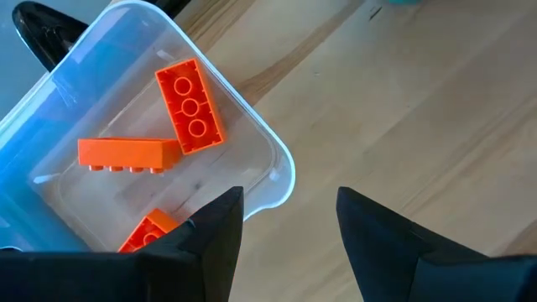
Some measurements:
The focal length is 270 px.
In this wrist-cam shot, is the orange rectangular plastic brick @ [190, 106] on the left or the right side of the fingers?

In the photo, the orange rectangular plastic brick @ [190, 106] is found to the left of the gripper.

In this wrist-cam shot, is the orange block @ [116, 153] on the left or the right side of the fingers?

In the photo, the orange block @ [116, 153] is found to the left of the gripper.

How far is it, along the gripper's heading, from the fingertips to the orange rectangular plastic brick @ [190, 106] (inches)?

The forward offset of the orange rectangular plastic brick @ [190, 106] from the gripper's fingertips along the gripper's pointing direction is 4.1 in.

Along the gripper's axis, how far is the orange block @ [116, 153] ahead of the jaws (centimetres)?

Counting only the direction the gripper points, the orange block @ [116, 153] is ahead of the jaw tips by 8.6 cm.

